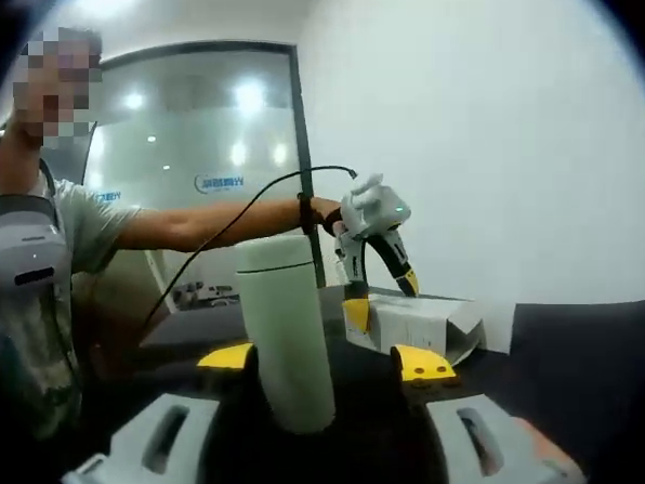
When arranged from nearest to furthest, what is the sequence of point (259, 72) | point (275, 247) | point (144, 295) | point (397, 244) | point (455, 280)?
point (275, 247) → point (397, 244) → point (455, 280) → point (144, 295) → point (259, 72)

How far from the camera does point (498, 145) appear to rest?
0.32 metres

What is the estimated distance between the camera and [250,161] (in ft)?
3.49

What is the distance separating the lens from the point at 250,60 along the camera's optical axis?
1.08 m

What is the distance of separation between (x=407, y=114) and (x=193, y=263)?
1037mm

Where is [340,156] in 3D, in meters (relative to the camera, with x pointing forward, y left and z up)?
(0.871, -0.071, 0.343)

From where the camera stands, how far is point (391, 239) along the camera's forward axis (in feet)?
1.11

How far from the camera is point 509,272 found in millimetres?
330

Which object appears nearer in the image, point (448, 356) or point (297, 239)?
point (297, 239)

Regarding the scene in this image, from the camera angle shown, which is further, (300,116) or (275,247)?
(300,116)

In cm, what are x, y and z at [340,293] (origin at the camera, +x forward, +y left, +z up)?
(71.6, -5.7, -16.6)

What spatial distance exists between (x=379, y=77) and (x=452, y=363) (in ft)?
2.54

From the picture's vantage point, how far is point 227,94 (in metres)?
1.02

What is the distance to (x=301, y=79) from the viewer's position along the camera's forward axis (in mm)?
1150

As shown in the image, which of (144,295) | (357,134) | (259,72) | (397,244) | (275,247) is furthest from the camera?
(259,72)

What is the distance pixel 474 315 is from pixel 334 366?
0.613ft

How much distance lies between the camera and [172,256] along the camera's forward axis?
90.1 centimetres

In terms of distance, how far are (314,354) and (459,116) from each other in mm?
528

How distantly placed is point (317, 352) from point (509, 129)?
48.0 centimetres

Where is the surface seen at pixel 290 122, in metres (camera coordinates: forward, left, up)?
(1.165, 0.184, 0.675)

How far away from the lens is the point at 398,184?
0.61 m

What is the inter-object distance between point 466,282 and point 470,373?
0.30m

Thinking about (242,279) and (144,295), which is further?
(144,295)
